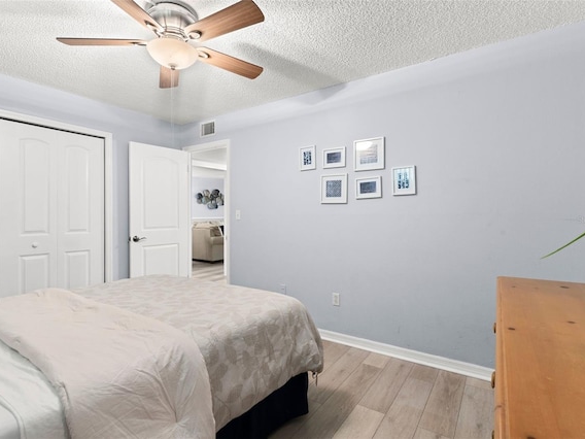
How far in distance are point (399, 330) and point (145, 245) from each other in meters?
2.76

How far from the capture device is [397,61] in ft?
8.10

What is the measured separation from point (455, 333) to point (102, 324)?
2299 mm

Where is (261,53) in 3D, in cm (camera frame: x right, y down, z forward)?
(-23, -121, 231)

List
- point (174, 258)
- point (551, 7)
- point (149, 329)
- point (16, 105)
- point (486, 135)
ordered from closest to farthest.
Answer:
point (149, 329) < point (551, 7) < point (486, 135) < point (16, 105) < point (174, 258)

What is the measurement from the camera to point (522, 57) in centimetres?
216

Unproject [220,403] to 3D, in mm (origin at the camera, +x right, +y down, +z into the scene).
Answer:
(-283, 724, 1244)

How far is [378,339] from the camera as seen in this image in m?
2.71

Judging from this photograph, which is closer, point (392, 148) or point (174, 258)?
point (392, 148)

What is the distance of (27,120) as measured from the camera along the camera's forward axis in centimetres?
277

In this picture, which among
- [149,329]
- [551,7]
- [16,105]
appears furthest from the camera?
[16,105]

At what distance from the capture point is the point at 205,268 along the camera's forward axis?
6.47 meters

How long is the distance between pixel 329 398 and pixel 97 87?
3.25m

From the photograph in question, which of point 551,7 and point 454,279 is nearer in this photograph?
point 551,7

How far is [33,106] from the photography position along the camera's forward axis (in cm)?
283

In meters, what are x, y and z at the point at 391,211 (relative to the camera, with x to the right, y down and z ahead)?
(0.82, -0.06, 2.64)

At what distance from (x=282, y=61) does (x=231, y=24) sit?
3.01ft

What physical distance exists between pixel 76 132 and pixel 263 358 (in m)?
3.01

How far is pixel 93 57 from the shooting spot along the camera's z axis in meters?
2.38

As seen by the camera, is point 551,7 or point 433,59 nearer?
point 551,7

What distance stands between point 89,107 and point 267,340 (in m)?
3.11

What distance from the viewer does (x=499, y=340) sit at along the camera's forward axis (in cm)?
78

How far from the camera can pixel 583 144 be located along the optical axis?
2.00 metres
